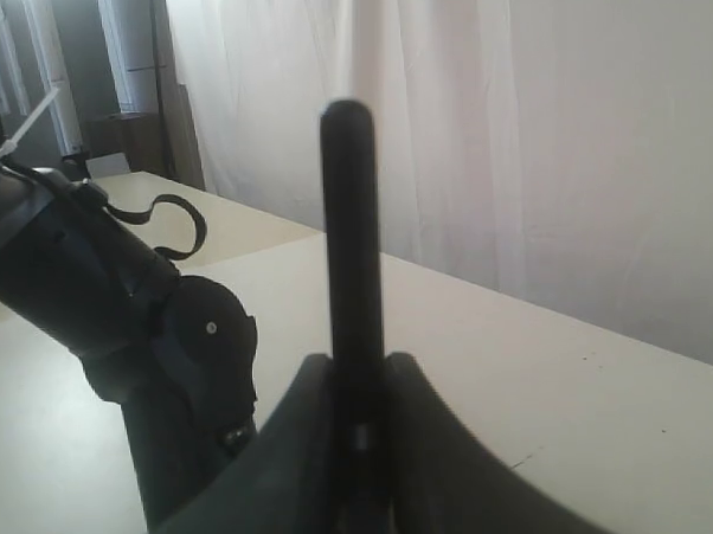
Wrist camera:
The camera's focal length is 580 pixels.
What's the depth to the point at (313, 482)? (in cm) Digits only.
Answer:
8.0
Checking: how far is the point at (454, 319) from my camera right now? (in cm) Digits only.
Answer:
79.1
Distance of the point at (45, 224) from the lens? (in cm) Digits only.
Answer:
28.7
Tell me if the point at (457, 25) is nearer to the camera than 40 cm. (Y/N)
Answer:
N
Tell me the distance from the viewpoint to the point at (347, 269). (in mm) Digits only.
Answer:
95
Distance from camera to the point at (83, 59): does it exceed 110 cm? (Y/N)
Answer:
Y
